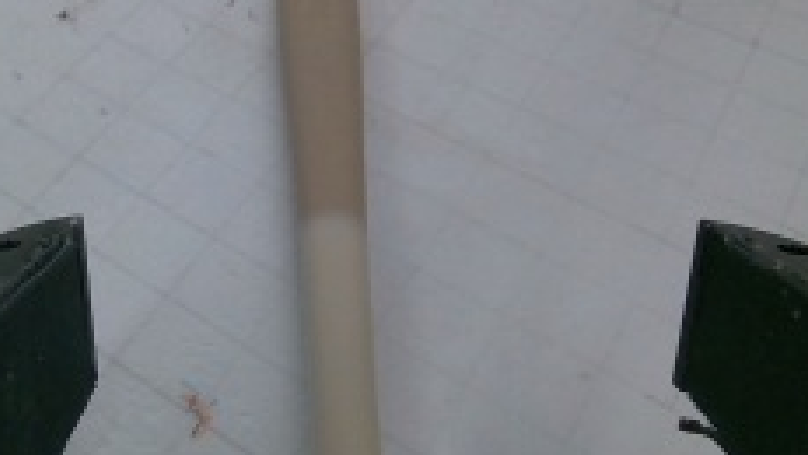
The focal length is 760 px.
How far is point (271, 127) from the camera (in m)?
0.212
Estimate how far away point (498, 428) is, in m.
0.166
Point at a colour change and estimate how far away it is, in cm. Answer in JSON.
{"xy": [334, 225], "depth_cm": 19.2}
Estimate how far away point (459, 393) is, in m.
0.171
